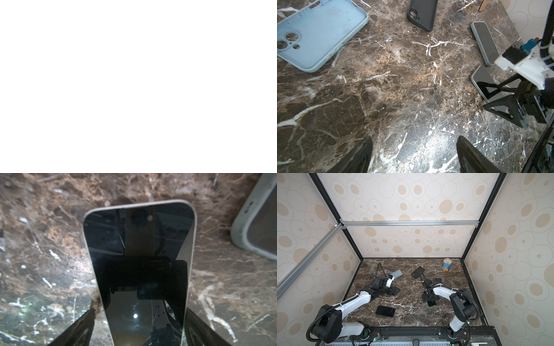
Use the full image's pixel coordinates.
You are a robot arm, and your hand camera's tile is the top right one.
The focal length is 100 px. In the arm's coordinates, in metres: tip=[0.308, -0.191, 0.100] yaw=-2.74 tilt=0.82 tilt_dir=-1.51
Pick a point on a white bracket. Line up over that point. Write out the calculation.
White bracket: pixel (524, 64)
Going straight down, the gripper lands at: (396, 130)
Error right in the image ~ 0.218 m
Error up in the image ~ 0.111 m
Image right, in the arm's axes = (cos(yaw), sin(yaw)) = (cos(-2.74), sin(-2.74)) = (-0.920, -0.391)
Image up, in the arm's axes = (-sin(yaw), cos(yaw)) = (0.391, -0.920)
Move = error right * image right + error up * image up = 0.218 * (-0.920, -0.391) + 0.111 * (0.391, -0.920) = (-0.157, -0.187) m
New position = tip + move = (0.308, -0.191) + (-0.157, -0.187) = (0.151, -0.378) m
Length of the move = sqrt((-0.157)**2 + (-0.187)**2) = 0.244 m
Lined up before moving (within 0.02 m)? 0.244 >= 0.02, so no
